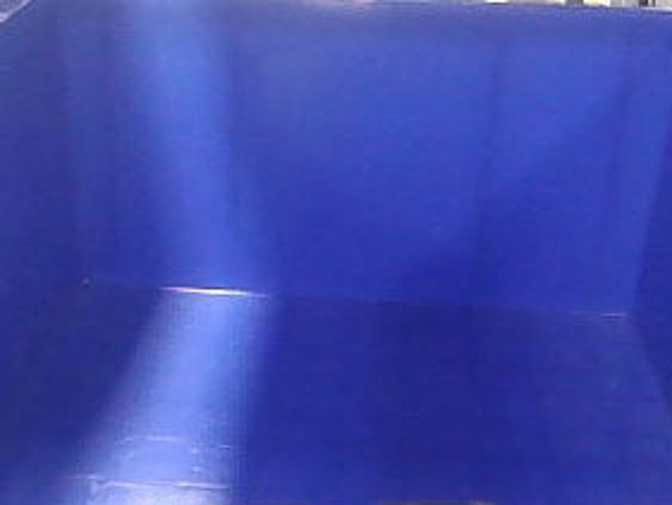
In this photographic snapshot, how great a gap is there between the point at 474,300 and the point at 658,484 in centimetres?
17.9

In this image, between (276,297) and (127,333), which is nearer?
(127,333)

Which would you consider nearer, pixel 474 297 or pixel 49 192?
pixel 49 192

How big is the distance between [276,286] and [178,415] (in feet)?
0.446

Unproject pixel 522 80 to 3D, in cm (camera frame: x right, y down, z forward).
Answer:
(9.5, -8.8, 60.5)

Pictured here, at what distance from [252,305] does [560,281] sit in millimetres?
167

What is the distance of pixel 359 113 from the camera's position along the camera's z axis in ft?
2.015

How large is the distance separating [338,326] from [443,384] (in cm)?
7.6

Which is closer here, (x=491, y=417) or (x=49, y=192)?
(x=491, y=417)

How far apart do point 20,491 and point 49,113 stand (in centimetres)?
20.3

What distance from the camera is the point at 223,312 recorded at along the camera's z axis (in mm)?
626

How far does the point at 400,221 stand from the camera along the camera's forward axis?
63.2cm

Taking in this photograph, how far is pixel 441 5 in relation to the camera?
1.985 feet

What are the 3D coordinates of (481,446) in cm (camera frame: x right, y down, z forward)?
(6.4, 8.5, 51.5)

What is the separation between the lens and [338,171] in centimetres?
62.4

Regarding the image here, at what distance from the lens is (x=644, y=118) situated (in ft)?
1.993

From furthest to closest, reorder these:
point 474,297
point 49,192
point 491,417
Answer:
point 474,297
point 49,192
point 491,417

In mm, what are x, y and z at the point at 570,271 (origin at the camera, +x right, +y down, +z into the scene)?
(126, 10, 636)

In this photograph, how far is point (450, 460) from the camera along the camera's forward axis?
0.505 meters

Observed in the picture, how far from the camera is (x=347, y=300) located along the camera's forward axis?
2.120ft

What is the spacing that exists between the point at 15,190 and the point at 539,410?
0.261m

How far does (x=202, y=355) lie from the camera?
584 millimetres

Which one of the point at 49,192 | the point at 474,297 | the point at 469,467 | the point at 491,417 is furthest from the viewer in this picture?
the point at 474,297
